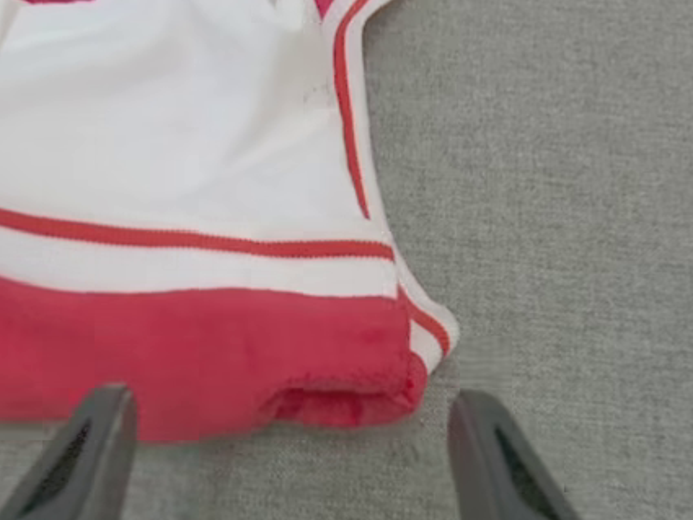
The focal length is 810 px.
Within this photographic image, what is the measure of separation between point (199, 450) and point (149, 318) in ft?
0.110

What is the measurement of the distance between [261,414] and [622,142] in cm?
12.5

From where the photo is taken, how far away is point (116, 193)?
176mm

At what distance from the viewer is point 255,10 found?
0.631ft

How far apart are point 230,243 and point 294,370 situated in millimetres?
29

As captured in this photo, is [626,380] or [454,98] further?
[454,98]

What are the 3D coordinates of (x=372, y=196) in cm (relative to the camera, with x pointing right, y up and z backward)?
(0.6, 1.5, -18.7)

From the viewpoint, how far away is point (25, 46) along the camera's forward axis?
0.195 metres

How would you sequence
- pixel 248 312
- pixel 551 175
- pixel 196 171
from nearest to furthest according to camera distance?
pixel 248 312 < pixel 196 171 < pixel 551 175

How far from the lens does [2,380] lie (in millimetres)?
162

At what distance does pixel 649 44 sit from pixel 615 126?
0.036m

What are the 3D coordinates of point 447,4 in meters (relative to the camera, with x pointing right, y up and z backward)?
(0.030, 0.077, -0.245)

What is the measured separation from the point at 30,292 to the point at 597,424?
12.4 centimetres

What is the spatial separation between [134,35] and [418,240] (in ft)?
0.276

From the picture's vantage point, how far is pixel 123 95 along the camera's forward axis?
18.8 cm

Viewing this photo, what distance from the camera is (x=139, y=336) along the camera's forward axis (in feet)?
0.511

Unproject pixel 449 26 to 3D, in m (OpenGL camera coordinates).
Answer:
(0.030, 0.068, -0.240)

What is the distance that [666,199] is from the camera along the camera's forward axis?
0.690ft

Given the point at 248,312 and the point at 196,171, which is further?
the point at 196,171

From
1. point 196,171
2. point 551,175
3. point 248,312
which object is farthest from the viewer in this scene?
point 551,175

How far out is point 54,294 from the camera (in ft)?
0.517

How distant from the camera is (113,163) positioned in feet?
0.591

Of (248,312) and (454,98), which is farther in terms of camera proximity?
(454,98)
